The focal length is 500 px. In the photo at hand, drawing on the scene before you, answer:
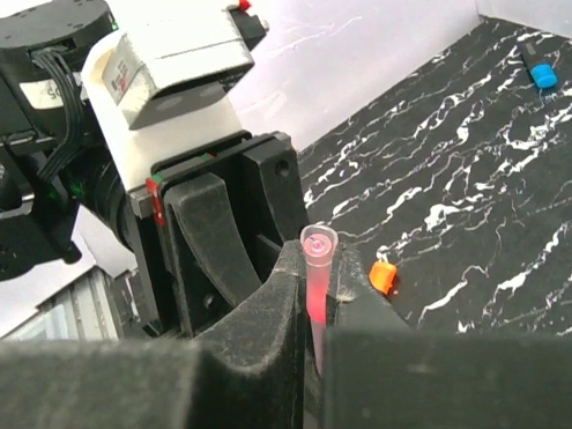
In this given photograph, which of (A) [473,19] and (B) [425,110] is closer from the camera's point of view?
(B) [425,110]

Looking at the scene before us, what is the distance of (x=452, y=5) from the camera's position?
79.4 centimetres

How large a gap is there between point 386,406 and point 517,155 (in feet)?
1.978

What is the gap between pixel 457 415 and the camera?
3.0 centimetres

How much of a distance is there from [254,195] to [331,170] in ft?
1.590

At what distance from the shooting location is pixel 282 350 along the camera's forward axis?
0.239 feet

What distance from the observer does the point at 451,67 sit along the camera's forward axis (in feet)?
2.405

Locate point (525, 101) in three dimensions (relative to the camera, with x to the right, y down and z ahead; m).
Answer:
(0.314, -0.149, 0.618)

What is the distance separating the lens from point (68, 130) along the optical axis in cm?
23.7

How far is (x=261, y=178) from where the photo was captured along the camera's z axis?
210mm

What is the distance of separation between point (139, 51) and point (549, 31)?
0.726 meters

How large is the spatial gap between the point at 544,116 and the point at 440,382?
25.69 inches

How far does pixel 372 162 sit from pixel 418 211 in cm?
11.8

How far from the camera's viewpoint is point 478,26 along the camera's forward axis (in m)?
0.779

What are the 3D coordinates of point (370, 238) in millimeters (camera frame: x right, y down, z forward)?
(100, 28, 582)

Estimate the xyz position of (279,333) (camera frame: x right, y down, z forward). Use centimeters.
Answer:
(-0.1, 1.9, 8.2)

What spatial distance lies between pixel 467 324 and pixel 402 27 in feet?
1.676

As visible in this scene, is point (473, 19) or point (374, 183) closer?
point (374, 183)

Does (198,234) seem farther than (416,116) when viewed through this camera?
No

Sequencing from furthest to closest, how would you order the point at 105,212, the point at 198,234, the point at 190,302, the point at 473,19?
1. the point at 473,19
2. the point at 105,212
3. the point at 190,302
4. the point at 198,234

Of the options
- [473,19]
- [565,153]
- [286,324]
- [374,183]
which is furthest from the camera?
[473,19]

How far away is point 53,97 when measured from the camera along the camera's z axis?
0.229 metres

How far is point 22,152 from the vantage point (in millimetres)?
250
